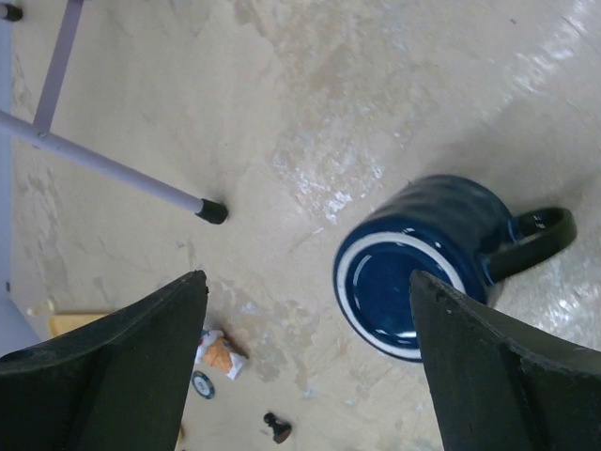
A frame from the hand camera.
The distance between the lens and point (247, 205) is 36.7cm.
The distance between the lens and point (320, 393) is 39.0cm.
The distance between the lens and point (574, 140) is 21.1cm.
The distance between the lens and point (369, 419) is 36.4cm.
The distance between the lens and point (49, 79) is 30.5cm.
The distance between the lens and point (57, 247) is 63.9cm.
